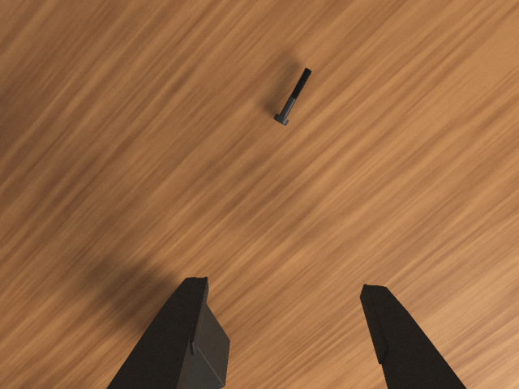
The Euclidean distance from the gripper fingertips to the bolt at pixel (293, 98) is 7 centimeters.
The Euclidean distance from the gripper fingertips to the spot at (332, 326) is 4 centimeters.
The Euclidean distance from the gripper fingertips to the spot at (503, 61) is 12 centimeters.
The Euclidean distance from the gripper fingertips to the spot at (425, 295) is 7 centimeters.
